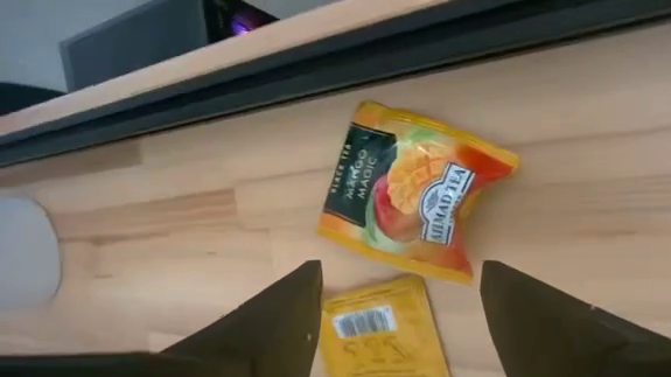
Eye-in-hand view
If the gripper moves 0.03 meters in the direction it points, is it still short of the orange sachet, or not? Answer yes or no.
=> yes
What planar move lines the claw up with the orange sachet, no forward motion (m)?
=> 0.006 meters to the right, 0.009 meters up
